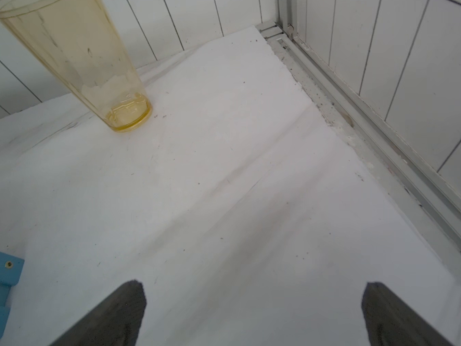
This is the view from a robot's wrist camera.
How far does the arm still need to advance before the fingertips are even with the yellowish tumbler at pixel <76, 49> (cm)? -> 16.9
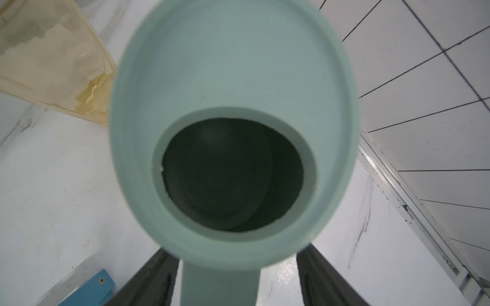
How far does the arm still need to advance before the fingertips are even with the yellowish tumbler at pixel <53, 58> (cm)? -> 5.9
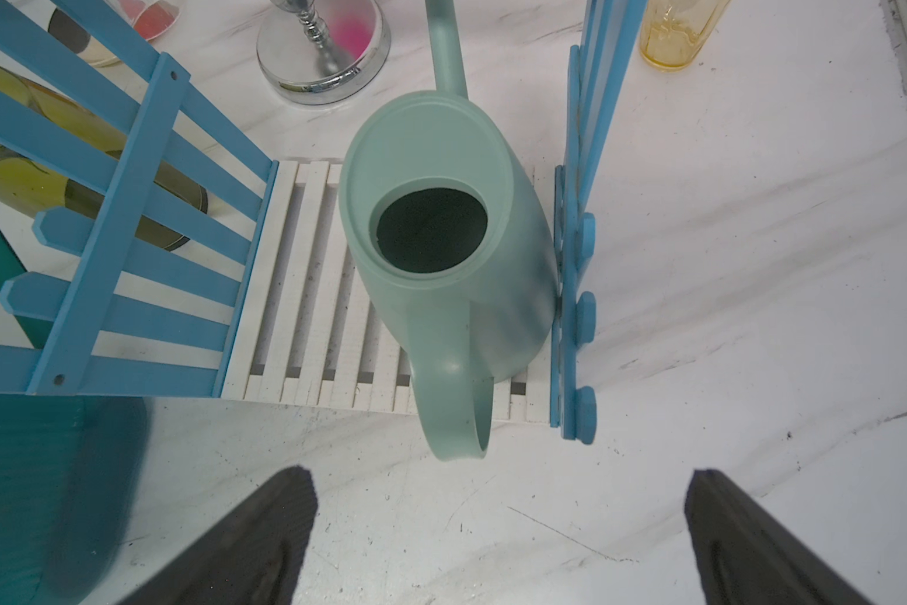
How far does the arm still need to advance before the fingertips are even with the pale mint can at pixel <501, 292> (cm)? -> 10.0
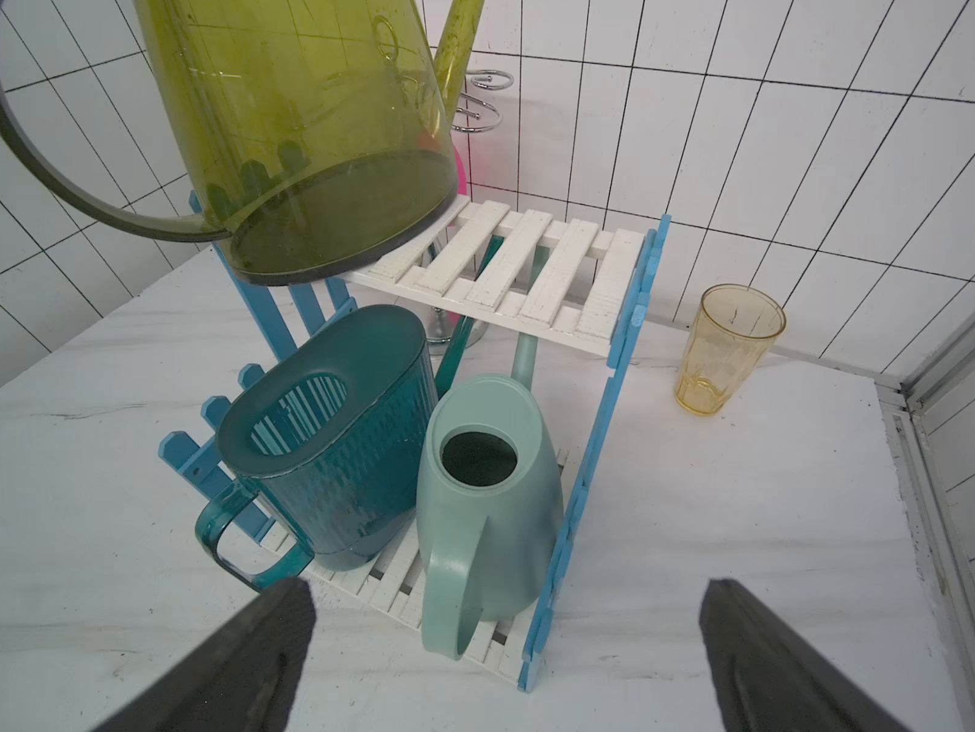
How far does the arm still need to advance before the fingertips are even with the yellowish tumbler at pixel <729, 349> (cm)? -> 33.3
